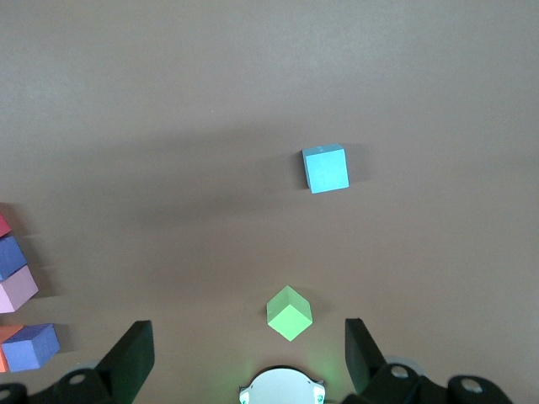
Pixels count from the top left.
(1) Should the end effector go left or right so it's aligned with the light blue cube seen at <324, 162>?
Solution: right
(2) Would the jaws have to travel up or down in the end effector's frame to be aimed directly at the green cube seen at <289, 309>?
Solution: down
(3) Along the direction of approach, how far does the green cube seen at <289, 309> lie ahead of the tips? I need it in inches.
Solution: 15.7
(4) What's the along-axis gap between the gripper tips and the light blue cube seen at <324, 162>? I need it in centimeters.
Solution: 33.6
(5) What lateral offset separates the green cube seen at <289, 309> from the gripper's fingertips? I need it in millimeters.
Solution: right: 46
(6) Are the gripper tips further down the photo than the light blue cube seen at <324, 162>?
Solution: yes
